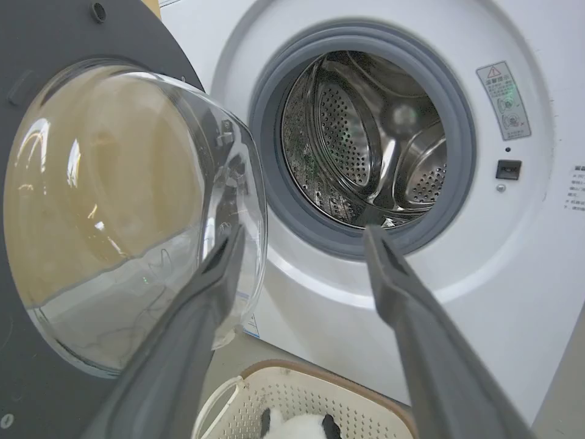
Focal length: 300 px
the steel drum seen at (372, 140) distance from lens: 77.5 cm
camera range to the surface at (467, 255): 38.6 cm
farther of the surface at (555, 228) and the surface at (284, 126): the surface at (284, 126)
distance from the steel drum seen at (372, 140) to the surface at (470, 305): 50.0 cm
